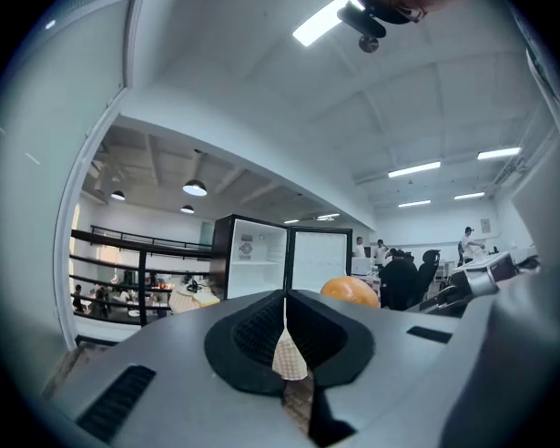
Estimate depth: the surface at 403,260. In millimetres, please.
The surface at 403,260 sits about 1294 millimetres away.
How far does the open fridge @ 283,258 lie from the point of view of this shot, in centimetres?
92.6 centimetres.
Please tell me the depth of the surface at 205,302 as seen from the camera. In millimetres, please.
Depth: 604 millimetres.
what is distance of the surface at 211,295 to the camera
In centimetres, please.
Looks like 70.0 centimetres.
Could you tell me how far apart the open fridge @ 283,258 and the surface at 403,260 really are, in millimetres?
roughly 1533 millimetres
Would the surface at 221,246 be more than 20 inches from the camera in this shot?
yes
